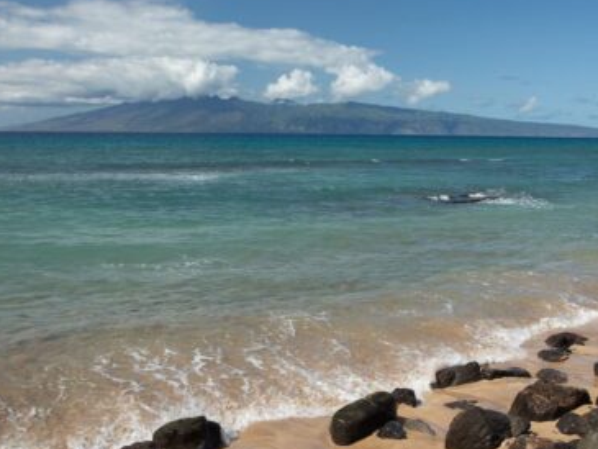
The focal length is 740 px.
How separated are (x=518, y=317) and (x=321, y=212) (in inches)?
662

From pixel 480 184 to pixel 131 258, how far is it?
115 ft

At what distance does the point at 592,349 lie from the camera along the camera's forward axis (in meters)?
12.1

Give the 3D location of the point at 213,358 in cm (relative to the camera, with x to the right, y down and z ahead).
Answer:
(-126, 197, 1098)

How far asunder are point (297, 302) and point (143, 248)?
24.5 ft

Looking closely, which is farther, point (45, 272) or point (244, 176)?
point (244, 176)

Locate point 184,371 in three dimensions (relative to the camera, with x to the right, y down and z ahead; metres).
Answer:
(-1.61, 2.06, 10.42)

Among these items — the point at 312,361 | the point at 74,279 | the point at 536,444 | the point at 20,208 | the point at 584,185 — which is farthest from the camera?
the point at 584,185

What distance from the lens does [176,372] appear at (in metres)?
10.4

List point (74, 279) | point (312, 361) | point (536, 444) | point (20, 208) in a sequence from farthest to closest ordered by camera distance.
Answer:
point (20, 208)
point (74, 279)
point (312, 361)
point (536, 444)

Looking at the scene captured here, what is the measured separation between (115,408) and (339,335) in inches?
167

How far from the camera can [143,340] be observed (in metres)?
11.7

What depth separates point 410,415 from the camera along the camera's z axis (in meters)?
9.26

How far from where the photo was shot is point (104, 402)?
9325 millimetres

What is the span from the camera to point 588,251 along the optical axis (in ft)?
69.6

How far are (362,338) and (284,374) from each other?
2.07 metres

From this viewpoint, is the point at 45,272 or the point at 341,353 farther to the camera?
the point at 45,272

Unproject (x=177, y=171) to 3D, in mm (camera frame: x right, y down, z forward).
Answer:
(-9597, -4210, 58803)

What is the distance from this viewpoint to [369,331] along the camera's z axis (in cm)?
1238

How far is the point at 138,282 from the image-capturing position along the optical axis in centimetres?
1573

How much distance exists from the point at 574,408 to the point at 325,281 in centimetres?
778

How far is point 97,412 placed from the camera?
357 inches

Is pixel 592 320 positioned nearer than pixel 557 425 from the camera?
No
